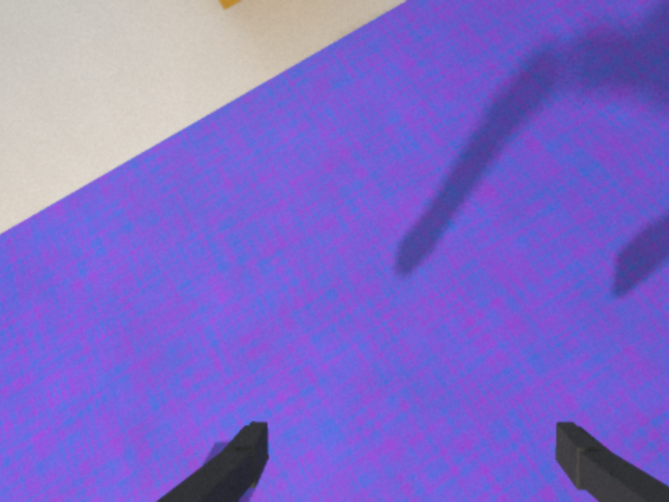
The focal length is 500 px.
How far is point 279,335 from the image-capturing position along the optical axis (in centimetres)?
23.8

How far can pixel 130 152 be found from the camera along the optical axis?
4.601ft

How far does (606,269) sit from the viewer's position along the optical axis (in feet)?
0.723

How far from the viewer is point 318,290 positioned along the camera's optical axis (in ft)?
0.794

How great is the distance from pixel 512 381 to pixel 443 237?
0.239 feet

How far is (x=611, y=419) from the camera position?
0.654 ft

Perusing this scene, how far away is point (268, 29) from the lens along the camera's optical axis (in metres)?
1.472

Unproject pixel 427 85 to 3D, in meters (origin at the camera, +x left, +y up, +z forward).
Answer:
(-0.051, 0.091, 0.272)

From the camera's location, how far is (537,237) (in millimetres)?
231

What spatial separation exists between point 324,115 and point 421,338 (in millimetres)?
135

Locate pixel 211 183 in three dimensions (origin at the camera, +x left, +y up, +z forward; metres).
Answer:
(0.067, 0.037, 0.275)

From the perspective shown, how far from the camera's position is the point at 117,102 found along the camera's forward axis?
147.4 centimetres

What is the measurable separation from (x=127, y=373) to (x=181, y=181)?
10.3cm

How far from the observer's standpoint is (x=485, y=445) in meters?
0.205

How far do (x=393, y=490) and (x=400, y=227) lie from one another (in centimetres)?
11.8

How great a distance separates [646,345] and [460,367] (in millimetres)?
79

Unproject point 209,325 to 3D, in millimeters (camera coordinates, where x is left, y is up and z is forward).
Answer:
(61, -36, 246)
